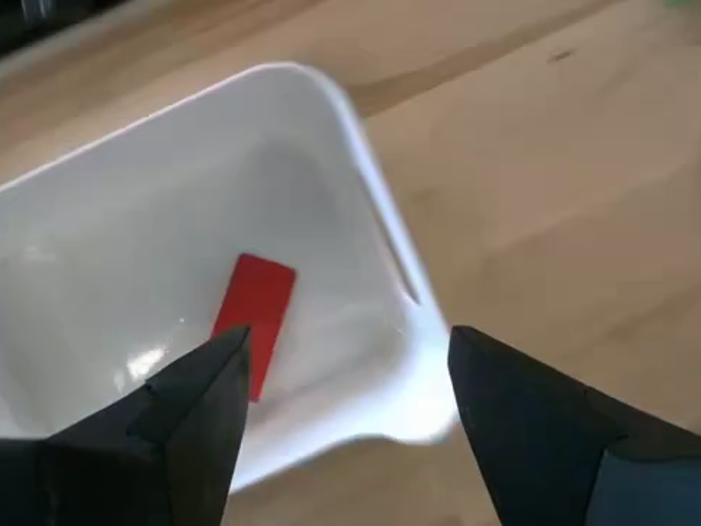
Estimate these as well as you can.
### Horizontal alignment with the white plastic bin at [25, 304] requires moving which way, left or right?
left

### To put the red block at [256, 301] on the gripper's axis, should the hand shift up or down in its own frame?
down

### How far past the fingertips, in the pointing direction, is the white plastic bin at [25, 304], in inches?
roughly 4.3in

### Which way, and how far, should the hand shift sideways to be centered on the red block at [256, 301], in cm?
3.9cm to the left

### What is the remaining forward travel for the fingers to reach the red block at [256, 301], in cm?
roughly 11.3cm

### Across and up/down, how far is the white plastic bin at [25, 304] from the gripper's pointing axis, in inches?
5.9in to the left and 1.5in down

